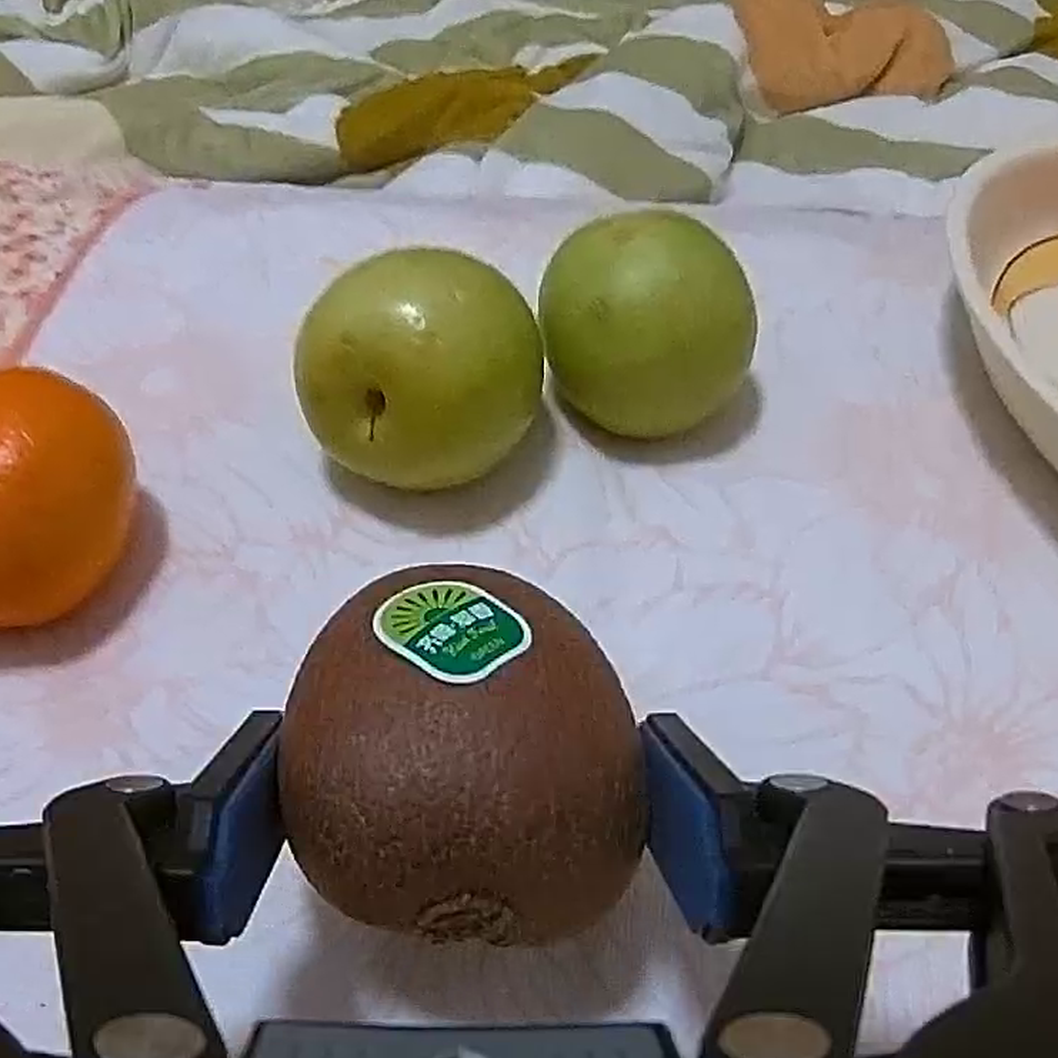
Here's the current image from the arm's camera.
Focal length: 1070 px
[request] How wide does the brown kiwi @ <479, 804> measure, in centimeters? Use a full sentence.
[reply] The real width of the brown kiwi @ <479, 804> is roughly 4.4 cm.
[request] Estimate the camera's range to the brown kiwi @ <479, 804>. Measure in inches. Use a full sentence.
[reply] Along the camera's viewing axis, the brown kiwi @ <479, 804> is 4.5 in out.
